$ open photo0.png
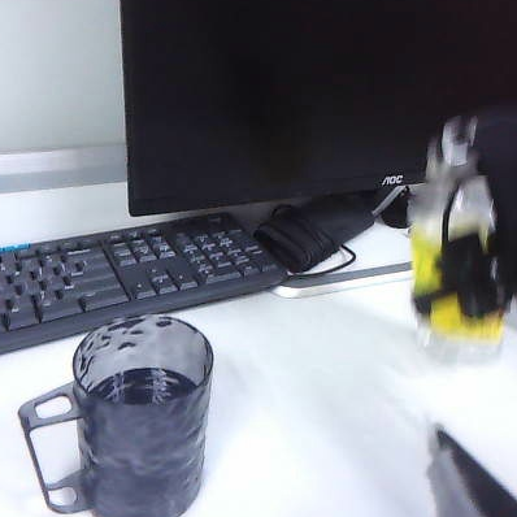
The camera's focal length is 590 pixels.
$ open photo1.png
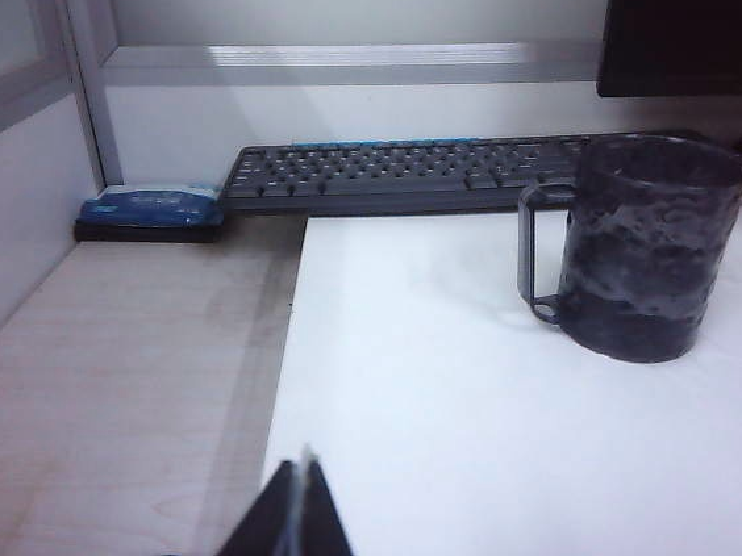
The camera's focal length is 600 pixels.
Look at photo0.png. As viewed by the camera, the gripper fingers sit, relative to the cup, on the right.
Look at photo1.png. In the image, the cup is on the right.
